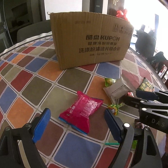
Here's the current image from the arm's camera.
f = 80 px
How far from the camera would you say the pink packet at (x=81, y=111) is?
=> It's 12.0 cm away.
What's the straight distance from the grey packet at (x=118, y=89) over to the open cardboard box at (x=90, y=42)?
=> My estimate is 12.0 cm.
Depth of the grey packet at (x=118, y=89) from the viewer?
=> About 14.9 cm.
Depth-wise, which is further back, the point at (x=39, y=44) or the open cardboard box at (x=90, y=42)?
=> Farther: the point at (x=39, y=44)
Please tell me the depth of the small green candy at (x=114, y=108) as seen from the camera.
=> Depth: 13.1 cm.
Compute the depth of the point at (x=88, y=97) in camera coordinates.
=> Roughly 14.6 cm from the viewpoint.
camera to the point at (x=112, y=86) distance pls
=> About 15.8 cm from the camera.
